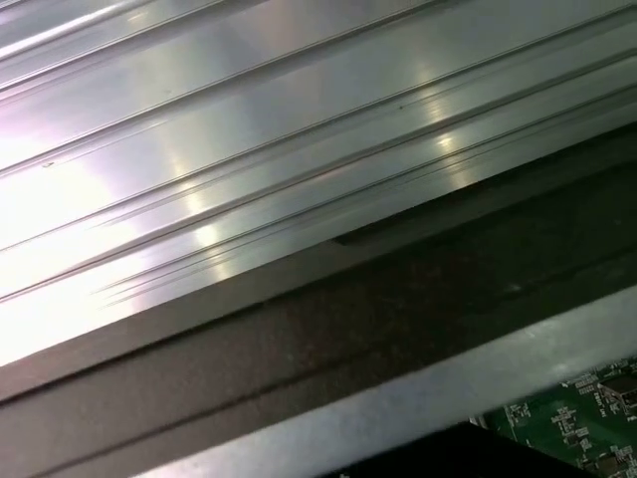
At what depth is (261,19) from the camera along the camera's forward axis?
19.3 centimetres

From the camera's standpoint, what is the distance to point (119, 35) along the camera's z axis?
19.4 cm

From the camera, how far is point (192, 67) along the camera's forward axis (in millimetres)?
196

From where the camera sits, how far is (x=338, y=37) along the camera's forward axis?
0.643 ft

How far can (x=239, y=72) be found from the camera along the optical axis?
0.646 ft

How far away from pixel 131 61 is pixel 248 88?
0.195 feet

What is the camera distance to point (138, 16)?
192mm

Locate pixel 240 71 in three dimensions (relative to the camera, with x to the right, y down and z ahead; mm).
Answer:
(-38, -88, 197)

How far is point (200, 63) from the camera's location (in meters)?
0.20

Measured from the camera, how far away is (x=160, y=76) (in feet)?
0.65

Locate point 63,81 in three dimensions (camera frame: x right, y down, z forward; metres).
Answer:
(-0.128, -0.084, 0.197)

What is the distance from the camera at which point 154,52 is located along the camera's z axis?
0.20m

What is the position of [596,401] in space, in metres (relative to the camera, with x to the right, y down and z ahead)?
(0.137, 0.076, 0.190)
